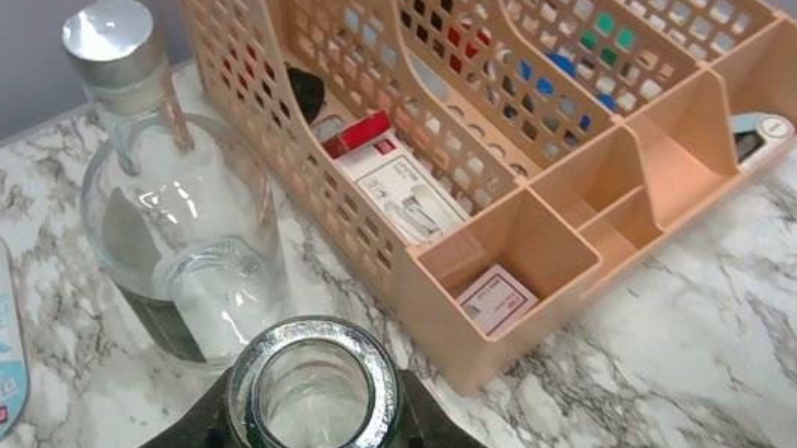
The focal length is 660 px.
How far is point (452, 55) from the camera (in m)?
0.501
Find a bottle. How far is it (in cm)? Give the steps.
Location: (175, 189)
Edges: (87, 235), (234, 132)
Span in pixels = √((234 − 87)² + (235 − 132)²) = 179 px
Physical span ≈ 8.2 cm
Depth = focal length × physical span ÷ span in pixels = 660 × 8.2 ÷ 179 = 30.2 cm
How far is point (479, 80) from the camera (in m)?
0.494
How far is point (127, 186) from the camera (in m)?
0.282
